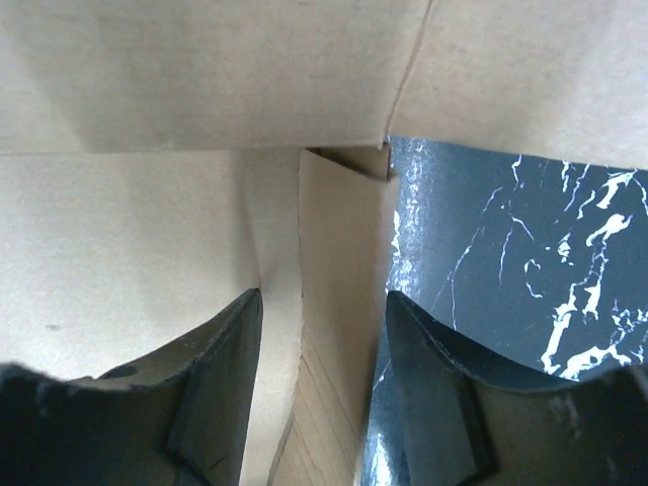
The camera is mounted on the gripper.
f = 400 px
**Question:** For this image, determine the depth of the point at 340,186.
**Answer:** Its depth is about 11.1cm.

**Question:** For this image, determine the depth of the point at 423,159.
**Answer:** Its depth is about 15.3cm.

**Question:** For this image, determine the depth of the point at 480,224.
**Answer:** Its depth is about 16.9cm.

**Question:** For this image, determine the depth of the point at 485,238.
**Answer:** Its depth is about 17.2cm.

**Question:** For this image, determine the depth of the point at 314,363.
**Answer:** Its depth is about 15.7cm.

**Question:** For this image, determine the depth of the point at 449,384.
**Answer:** Its depth is about 7.4cm.

